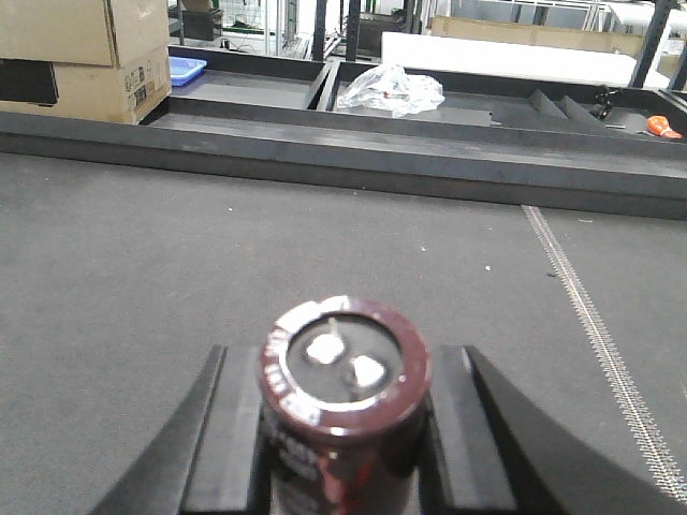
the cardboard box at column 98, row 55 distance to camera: 873 mm
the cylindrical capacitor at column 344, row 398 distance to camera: 89 mm
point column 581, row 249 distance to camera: 799 mm
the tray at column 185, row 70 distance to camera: 1623 mm
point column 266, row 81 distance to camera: 1659 mm
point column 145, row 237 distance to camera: 744 mm
